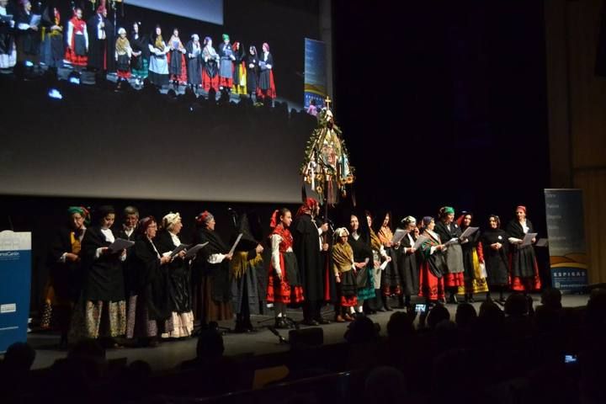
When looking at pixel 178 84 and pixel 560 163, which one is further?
pixel 560 163

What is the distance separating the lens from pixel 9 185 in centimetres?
661

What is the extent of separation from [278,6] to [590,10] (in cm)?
484

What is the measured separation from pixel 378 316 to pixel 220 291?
2.18m

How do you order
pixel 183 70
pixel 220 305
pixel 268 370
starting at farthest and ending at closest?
pixel 183 70 > pixel 220 305 > pixel 268 370

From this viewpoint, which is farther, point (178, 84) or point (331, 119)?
point (331, 119)

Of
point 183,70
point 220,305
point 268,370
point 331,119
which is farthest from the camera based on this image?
point 331,119

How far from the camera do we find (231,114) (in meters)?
8.49

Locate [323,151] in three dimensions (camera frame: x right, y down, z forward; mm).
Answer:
(296, -731, 9430)

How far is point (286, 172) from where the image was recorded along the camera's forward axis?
923 centimetres

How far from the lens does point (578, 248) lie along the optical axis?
9.60 metres

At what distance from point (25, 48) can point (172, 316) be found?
312 centimetres

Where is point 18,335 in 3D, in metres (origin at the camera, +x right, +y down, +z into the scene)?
(-2.27, 1.06, 5.23)

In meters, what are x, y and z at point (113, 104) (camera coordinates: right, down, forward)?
(-2.14, -1.10, 7.41)

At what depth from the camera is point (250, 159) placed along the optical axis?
28.7 feet

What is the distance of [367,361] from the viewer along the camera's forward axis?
278 centimetres

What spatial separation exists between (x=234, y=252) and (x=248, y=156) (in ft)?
7.82

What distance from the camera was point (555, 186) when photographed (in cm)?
1046

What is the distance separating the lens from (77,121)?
23.4 ft

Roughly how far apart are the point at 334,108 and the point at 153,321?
563cm

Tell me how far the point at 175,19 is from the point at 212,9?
0.63 m

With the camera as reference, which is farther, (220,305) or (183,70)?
(183,70)

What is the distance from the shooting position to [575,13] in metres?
10.2
